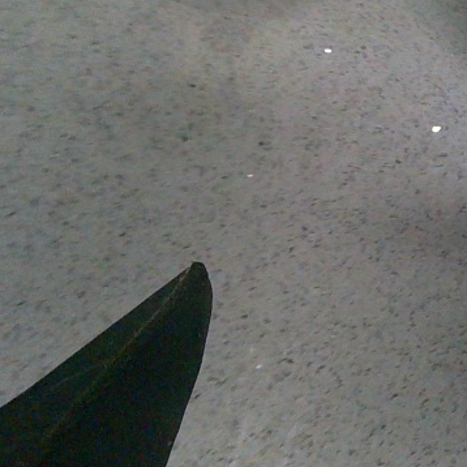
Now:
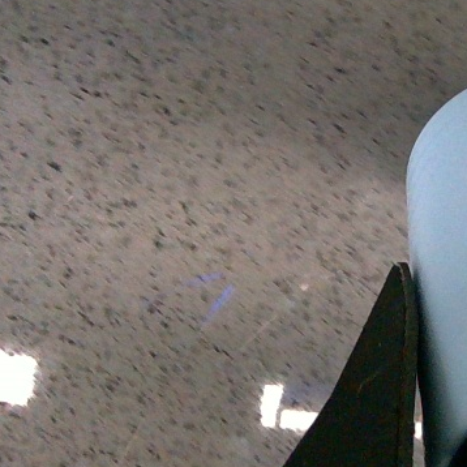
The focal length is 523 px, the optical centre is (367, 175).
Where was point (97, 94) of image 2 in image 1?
[426, 102]
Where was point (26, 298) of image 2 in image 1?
[401, 201]
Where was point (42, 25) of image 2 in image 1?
[399, 72]
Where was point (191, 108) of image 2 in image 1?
out of view
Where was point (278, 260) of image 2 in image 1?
out of view
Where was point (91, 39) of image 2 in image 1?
[421, 78]
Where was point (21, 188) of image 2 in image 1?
[395, 146]
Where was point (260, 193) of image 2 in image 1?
out of view
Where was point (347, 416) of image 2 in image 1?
on the gripper
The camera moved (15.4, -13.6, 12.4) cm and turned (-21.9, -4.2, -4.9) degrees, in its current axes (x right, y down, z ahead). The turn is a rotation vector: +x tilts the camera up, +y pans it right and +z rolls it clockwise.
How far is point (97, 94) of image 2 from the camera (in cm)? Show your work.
Match in image 1: (426, 102)
Lens distortion: small
Corrected for the turn = (426, 102) rotated by (21.9, 4.2, 4.9) degrees = (493, -119)
Disparity in x = 493 − 97 = 396 px
Pixels from centre = 493 − 367 = 126 px
Depth = (focal length × move right − pixels from centre × move ahead) / disparity = (523 × 15.4 − 126 × 12.4) / 396 = (8054.2 − 1562.4) / 396 = 6491.8 / 396 = 16.4 cm
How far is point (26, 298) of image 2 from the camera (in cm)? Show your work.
Match in image 1: (401, 201)
Lens distortion: small
Corrected for the turn = (401, 201) rotated by (21.9, 4.2, 4.9) degrees = (450, -1)
Disparity in x = 450 − 26 = 424 px
Pixels from centre = 450 − 367 = 83 px
Depth = (focal length × move right − pixels from centre × move ahead) / disparity = (523 × 15.4 − 83 × 12.4) / 424 = (8054.2 − 1029.2) / 424 = 7025 / 424 = 16.6 cm
